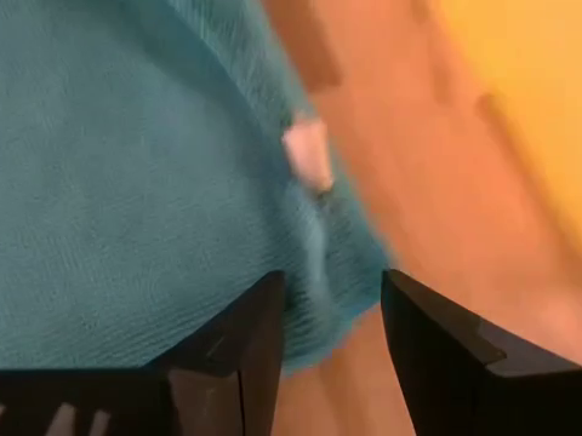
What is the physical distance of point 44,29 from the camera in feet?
0.443

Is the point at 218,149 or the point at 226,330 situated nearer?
the point at 226,330

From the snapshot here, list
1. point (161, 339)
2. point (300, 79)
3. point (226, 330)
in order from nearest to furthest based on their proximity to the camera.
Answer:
point (226, 330), point (161, 339), point (300, 79)

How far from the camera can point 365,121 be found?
0.138 meters

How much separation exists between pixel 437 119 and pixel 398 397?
0.095 metres

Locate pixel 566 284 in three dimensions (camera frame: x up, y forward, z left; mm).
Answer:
(-22, 127, -91)

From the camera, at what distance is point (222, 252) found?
0.392 ft

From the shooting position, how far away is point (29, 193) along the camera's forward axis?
0.394ft

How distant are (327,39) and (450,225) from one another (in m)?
0.082

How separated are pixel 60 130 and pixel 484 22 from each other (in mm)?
159

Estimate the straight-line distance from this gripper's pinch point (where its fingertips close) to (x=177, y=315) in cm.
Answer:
4.6

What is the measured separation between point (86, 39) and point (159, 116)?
0.039m

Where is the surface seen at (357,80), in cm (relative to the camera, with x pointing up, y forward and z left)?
(5.0, 14.2, -2.4)

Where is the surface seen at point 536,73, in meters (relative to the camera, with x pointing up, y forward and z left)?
(0.055, 0.146, -0.093)

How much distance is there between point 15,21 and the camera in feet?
0.442

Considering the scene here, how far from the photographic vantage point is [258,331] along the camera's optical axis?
70 millimetres

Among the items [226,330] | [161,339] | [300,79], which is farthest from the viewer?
[300,79]

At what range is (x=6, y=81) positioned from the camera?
0.423 ft

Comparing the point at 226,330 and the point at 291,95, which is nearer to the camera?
the point at 226,330

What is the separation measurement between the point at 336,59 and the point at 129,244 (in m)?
0.096

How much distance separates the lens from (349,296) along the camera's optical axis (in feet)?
0.391

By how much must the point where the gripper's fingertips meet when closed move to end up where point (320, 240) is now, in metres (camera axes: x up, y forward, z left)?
(0.012, 0.011, 0.003)

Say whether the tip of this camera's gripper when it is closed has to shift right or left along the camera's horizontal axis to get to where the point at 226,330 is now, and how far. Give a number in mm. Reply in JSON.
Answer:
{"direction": "left", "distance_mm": 24}

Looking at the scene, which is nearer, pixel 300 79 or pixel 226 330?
pixel 226 330

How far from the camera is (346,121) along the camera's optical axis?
137 millimetres

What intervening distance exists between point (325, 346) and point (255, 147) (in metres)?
0.067

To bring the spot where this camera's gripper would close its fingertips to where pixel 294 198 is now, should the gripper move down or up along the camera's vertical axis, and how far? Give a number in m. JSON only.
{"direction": "up", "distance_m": 0.025}
